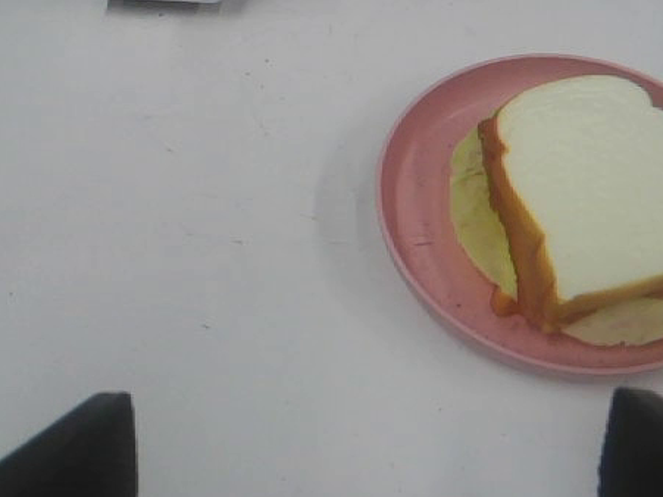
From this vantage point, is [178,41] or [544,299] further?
[178,41]

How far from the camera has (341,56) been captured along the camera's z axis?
499 mm

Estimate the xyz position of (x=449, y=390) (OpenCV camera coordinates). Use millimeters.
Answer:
(60, 72, 372)

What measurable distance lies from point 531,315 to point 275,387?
0.135m

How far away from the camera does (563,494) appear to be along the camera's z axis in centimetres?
34.3

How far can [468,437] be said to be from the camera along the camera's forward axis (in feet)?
1.177

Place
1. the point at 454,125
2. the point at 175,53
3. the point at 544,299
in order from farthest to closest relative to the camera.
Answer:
the point at 175,53, the point at 454,125, the point at 544,299

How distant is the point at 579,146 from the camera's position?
1.257 feet

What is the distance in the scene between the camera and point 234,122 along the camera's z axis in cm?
47.2

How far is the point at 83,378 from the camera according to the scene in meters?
0.386

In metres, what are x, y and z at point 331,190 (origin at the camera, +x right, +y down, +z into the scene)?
(0.000, -0.035, 0.441)

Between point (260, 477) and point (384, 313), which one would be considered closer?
point (260, 477)

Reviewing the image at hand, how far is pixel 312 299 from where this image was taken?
40.3 cm

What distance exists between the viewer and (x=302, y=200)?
43.8cm

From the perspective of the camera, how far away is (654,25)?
1.655 feet

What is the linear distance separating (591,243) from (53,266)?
29.0cm

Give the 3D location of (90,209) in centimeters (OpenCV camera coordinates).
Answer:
(-14.1, -2.3, 44.1)

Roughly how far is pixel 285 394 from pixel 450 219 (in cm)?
13.6

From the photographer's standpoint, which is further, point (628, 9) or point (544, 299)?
point (628, 9)

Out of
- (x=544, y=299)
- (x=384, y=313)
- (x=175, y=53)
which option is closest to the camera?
(x=544, y=299)

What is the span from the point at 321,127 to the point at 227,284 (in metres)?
0.124

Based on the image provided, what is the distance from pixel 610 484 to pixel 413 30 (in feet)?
1.434

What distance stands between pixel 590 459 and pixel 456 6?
32.4cm
